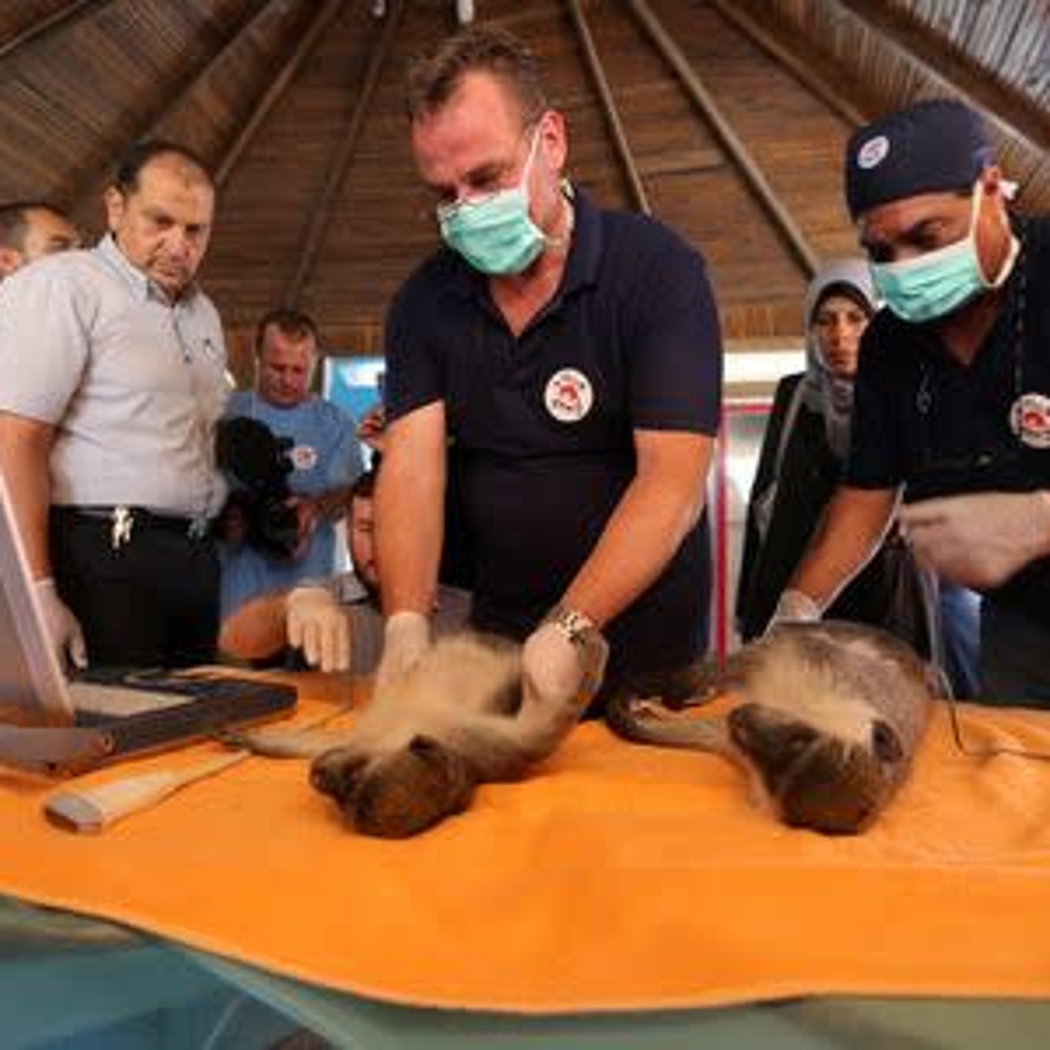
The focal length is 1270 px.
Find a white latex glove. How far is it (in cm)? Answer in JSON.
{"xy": [981, 533], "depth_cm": 153.1}
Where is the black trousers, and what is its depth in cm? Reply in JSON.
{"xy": [138, 589], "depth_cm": 218.4}
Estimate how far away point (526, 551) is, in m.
1.766
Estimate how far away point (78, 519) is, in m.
2.154
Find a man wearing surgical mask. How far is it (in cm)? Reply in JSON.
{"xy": [540, 393], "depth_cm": 171.0}
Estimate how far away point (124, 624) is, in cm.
217.2
